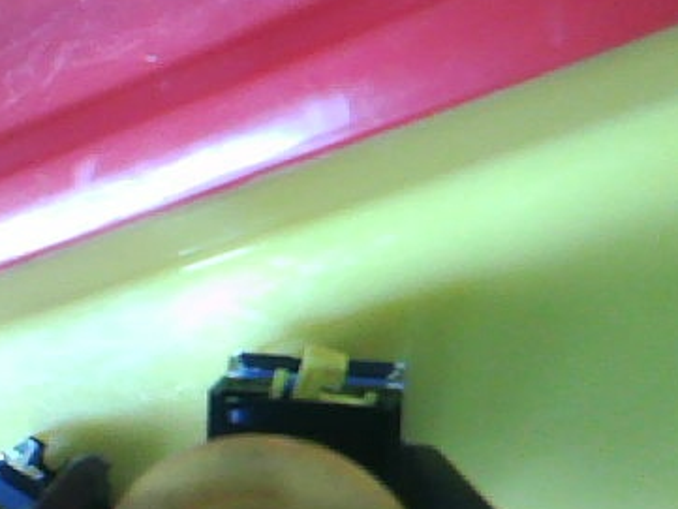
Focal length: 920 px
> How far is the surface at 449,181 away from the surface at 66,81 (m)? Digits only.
0.072
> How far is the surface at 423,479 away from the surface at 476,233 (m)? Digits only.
0.066
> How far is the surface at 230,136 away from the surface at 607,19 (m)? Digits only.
0.052
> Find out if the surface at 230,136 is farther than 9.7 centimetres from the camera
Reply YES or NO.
YES
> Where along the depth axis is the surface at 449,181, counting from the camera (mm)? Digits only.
160
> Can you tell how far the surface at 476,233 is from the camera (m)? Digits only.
0.161
